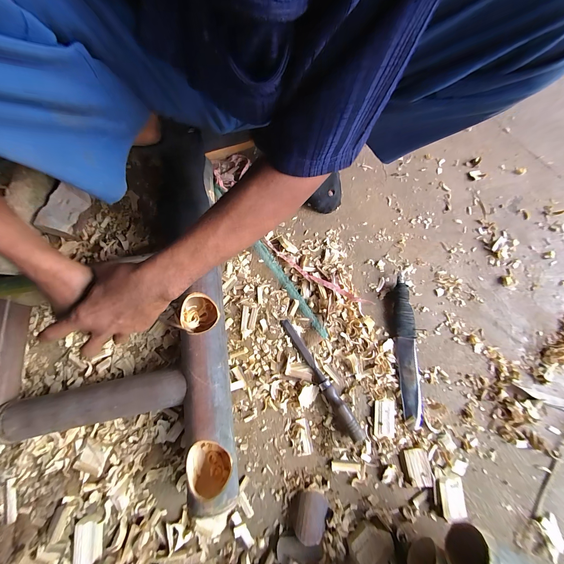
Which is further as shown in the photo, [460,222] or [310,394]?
[460,222]

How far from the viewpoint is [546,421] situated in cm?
43.0

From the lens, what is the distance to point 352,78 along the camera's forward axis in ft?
0.562

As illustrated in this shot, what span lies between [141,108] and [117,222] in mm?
322

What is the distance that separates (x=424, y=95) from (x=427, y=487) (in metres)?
0.570

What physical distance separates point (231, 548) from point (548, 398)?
0.590 meters

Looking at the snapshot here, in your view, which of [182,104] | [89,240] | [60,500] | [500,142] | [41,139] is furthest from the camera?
[500,142]

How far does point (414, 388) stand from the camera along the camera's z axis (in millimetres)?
442

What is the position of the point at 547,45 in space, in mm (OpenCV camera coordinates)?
(244, -218, 225)

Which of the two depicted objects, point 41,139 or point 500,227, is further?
point 500,227

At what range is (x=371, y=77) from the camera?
17.2 cm

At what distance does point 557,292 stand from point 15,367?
1.011m

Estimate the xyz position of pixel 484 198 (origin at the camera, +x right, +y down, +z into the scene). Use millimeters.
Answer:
(452, -186, 546)

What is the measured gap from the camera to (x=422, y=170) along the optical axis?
56.7 centimetres

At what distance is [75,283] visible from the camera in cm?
29.9

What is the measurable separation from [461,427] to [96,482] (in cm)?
62.0

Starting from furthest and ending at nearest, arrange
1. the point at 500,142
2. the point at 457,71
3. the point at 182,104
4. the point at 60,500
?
the point at 500,142 > the point at 60,500 > the point at 182,104 > the point at 457,71

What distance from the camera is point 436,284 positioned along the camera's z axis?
0.500 metres

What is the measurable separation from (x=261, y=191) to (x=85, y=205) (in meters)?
0.470

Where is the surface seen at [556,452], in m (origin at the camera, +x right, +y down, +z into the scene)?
(0.469, 0.291, 0.419)

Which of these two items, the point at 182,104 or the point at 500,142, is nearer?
the point at 182,104

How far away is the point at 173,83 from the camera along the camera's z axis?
10.60 inches

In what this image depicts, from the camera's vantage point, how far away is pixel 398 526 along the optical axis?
393 mm
